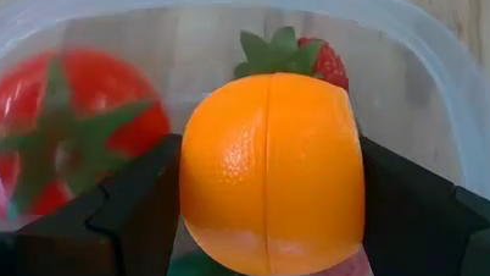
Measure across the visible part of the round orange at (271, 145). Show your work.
Real size: about 4.9 cm
Edges: (271, 75), (271, 275)
Apparent size = 275 - 75 = 200 px
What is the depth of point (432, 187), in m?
0.075
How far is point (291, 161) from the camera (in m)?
0.087
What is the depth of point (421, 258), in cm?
7.1
